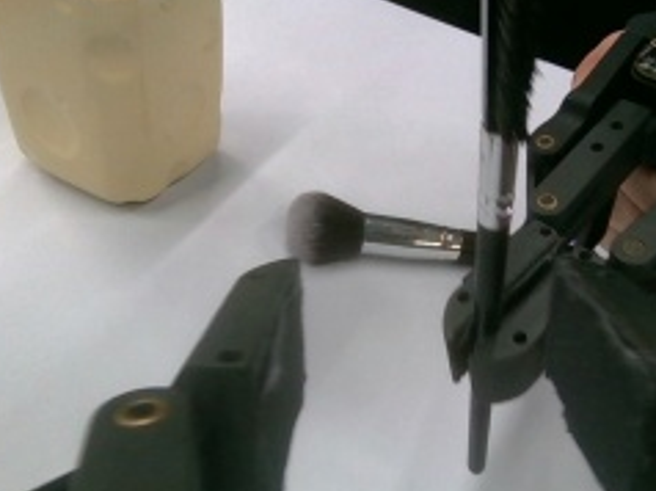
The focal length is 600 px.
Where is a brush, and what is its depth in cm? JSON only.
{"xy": [334, 233], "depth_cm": 28.4}
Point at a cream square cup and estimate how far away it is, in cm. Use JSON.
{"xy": [100, 6], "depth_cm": 22.0}
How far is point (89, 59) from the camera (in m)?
0.234
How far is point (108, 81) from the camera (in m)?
0.241
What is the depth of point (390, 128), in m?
0.388
